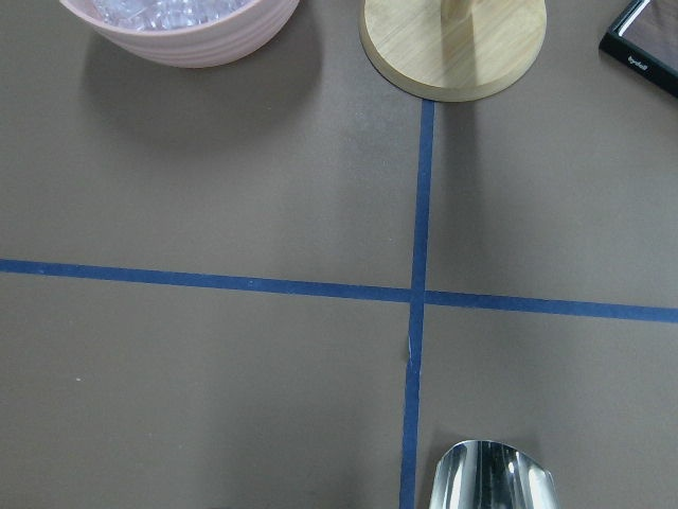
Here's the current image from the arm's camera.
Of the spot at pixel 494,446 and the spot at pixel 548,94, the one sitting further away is the spot at pixel 548,94.
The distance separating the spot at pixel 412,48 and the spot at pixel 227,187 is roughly 7.2 inches.
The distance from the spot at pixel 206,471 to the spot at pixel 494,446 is 7.7 inches.
